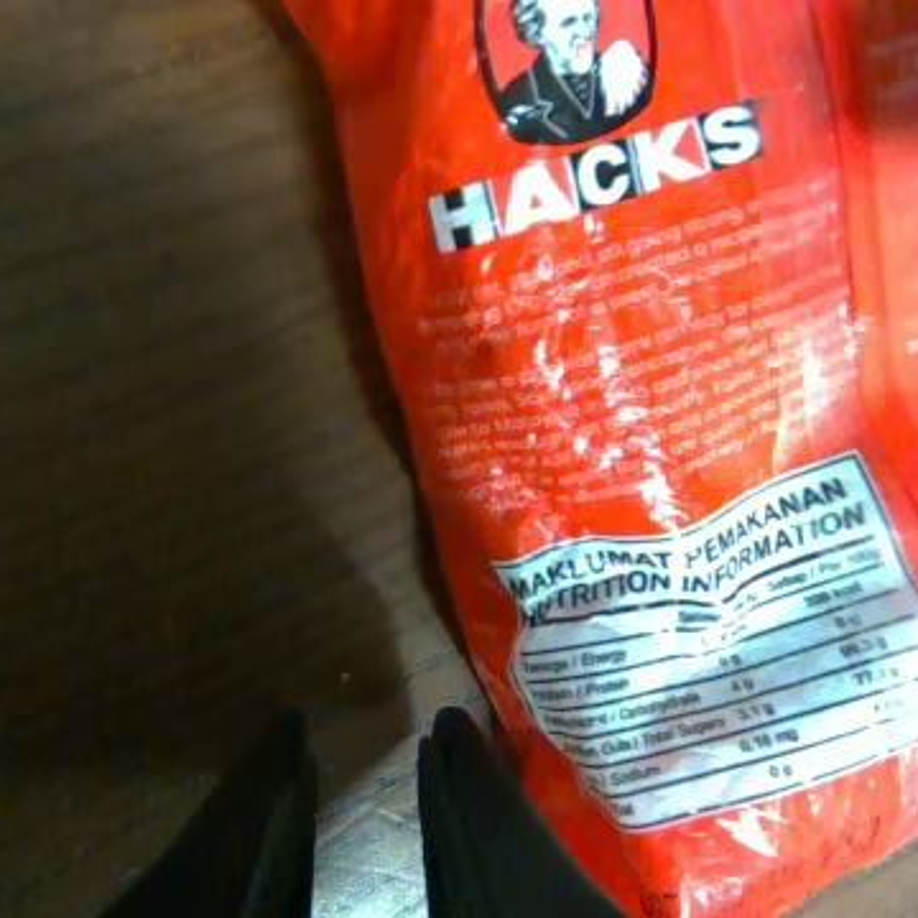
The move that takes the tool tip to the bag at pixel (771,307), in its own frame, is 0.043 metres to the right, 0.049 metres up and 0.012 metres forward.
